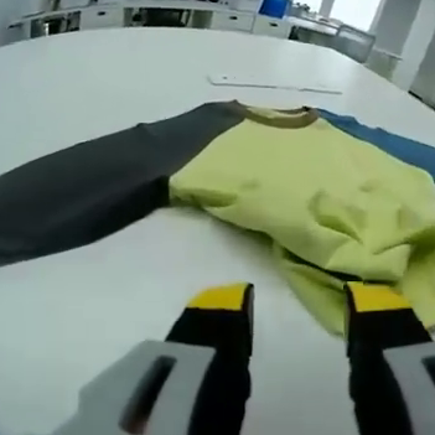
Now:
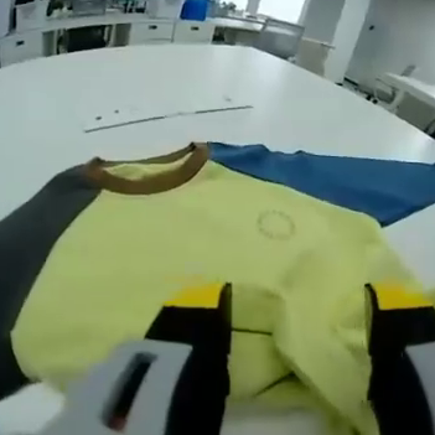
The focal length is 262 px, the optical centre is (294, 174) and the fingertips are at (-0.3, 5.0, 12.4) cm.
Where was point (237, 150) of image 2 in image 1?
[336, 117]
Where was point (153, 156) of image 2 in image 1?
[276, 108]
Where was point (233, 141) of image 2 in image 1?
[333, 111]
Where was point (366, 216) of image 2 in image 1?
[425, 172]
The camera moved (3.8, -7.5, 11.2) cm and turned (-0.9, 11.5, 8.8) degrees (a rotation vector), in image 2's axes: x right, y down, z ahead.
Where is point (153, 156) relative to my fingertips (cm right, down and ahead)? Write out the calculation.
Same point in image 1: (276, 108)
Lens distortion: too large to triangulate
Depth ≈ 26.6 cm
Right of the camera ≈ -16.1 cm
Down from the camera ≈ -2.0 cm
From the fingertips = (right, down, depth) − fingertips = (-16.1, -2.0, 26.6) − (-0.3, 5.0, 12.4) = (-15.8, -7.0, 14.2) cm
If I closed now, would that point be between the fingertips? no
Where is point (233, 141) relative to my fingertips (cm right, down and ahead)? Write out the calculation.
Same point in image 1: (333, 111)
Lens distortion: too large to triangulate
Depth ≈ 34.1 cm
Right of the camera ≈ -8.1 cm
Down from the camera ≈ -4.4 cm
From the fingertips = (right, down, depth) − fingertips = (-8.1, -4.4, 34.1) − (-0.3, 5.0, 12.4) = (-7.8, -9.4, 21.7) cm
If I closed now, would that point be between the fingertips? no
